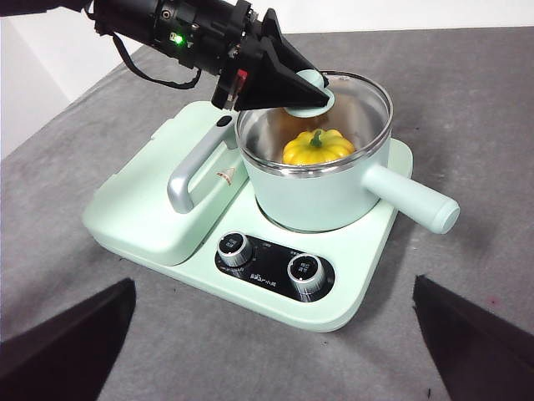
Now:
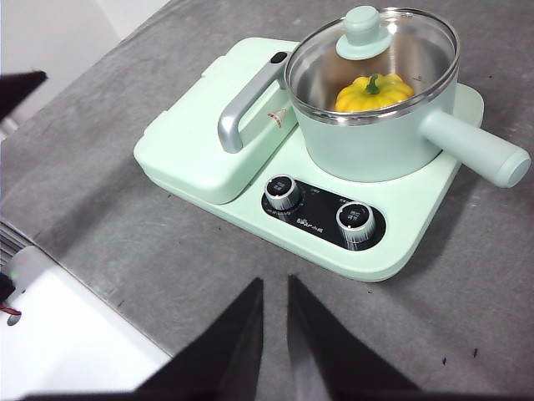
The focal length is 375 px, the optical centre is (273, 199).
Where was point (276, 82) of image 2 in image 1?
[224, 143]
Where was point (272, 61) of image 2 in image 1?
[218, 124]
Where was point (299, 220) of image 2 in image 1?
[252, 275]
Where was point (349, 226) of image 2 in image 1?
[300, 279]
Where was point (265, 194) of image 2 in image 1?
[218, 252]
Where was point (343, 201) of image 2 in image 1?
[293, 254]
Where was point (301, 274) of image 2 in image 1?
[259, 330]
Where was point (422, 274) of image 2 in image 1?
[374, 319]
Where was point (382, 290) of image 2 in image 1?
[337, 339]
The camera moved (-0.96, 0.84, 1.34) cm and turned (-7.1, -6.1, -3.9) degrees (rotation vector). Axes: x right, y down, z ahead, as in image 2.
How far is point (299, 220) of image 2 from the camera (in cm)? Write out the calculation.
Match in image 1: (252, 275)
Lens distortion: small
Corrected for the turn = (252, 275) rotated by (7.1, 6.1, 3.9) degrees = (289, 227)
Parallax in x = 289 − 299 = -10 px
Pixels from centre = 289 − 273 = 16 px
Depth = (focal length × move right − pixels from centre × move ahead) / parallax = (375 × (-0.96) − 16 × 1.34) / (-10) = (-360 − 21.44) / (-10) = -381.44 / (-10) = 38.1 cm
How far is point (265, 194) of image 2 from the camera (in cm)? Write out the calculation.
Match in image 1: (218, 252)
Lens distortion: small
Corrected for the turn = (218, 252) rotated by (7.1, 6.1, 3.9) degrees = (257, 202)
Parallax in x = 257 − 265 = -8 px, too small to triangulate
Depth by eye ≈ 39.5 cm
